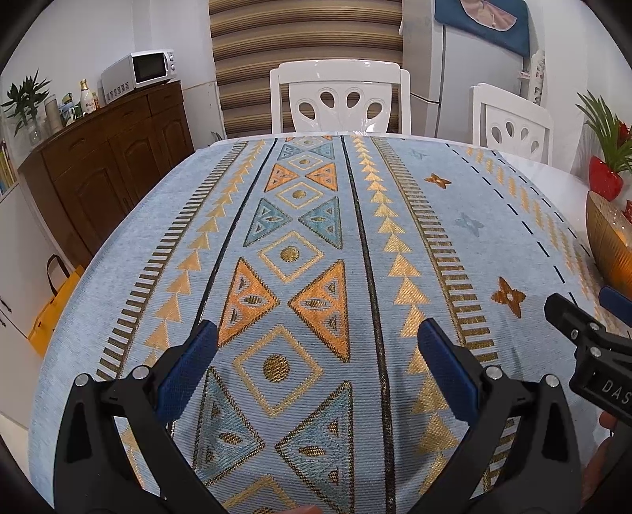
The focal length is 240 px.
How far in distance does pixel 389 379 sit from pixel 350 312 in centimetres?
5.5

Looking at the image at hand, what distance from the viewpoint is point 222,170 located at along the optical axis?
1.174ft

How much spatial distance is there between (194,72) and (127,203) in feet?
3.625

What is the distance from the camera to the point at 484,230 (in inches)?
8.84

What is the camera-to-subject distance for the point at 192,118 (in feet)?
4.916

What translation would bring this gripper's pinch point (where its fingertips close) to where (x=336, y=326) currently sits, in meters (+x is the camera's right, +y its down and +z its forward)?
(0.014, 0.014, 0.028)

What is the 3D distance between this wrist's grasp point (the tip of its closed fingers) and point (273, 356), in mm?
43

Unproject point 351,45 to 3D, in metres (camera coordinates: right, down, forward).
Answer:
(0.234, -1.364, 1.156)

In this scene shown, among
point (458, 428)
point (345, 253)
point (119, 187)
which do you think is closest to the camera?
point (458, 428)

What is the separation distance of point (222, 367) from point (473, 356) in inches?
5.55

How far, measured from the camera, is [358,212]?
0.252 meters

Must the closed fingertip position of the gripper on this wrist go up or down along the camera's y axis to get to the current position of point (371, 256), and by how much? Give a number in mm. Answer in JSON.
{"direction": "up", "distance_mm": 32}

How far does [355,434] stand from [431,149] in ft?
1.512

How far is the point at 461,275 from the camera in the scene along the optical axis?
183 millimetres

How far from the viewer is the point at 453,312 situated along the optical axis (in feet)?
0.519

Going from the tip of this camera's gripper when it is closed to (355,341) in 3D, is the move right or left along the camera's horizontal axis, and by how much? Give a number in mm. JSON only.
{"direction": "right", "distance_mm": 26}

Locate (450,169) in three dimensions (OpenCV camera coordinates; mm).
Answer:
(221, -139, 339)

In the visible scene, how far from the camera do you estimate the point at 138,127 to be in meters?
0.927

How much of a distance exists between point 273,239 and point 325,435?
170mm

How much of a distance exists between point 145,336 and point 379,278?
7.66 inches

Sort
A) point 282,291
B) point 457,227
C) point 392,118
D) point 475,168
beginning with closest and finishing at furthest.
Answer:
1. point 282,291
2. point 457,227
3. point 475,168
4. point 392,118

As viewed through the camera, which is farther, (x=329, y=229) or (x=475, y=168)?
(x=475, y=168)

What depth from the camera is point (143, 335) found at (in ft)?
0.494

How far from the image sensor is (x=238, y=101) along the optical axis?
1.461 meters

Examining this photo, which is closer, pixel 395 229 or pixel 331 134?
pixel 395 229

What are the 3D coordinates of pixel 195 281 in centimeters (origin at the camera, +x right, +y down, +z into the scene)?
(-10.3, 2.4, 19.2)

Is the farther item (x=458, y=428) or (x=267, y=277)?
(x=267, y=277)
